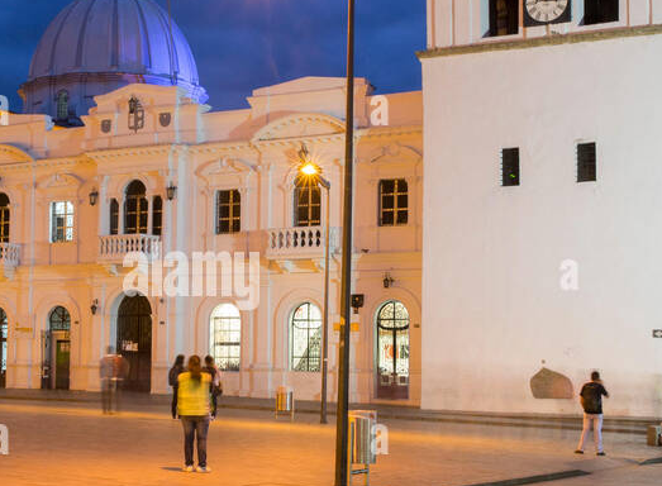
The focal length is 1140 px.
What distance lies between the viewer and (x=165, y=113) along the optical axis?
139 ft

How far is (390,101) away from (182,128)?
310 inches

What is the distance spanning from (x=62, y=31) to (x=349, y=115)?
1951 inches

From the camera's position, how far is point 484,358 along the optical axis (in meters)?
33.5

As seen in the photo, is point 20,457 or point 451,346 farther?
point 451,346

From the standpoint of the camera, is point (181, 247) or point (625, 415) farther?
point (181, 247)

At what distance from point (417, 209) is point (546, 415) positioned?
9288 mm

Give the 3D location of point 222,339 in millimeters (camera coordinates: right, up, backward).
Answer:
(-3914, -3469, -40744)

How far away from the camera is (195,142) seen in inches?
1634

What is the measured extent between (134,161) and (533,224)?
52.2 ft

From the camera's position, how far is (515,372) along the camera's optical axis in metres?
33.1

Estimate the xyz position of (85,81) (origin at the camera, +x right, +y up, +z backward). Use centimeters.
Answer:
(-1286, 846, -5947)

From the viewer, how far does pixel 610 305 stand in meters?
32.1

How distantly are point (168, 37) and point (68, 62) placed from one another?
573 centimetres

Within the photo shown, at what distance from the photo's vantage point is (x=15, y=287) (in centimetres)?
4473

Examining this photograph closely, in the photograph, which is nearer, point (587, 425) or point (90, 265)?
point (587, 425)

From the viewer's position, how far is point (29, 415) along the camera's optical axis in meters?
28.5

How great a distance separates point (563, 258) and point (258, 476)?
18.8 m

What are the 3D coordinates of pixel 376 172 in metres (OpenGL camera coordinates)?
(1.47, 2.34, -39.26)

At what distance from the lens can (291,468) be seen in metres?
16.9

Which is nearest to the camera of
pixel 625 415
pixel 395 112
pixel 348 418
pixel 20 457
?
pixel 348 418

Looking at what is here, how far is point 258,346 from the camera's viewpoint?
39767 mm

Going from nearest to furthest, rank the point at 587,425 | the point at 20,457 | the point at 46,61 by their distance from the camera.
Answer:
the point at 20,457 < the point at 587,425 < the point at 46,61
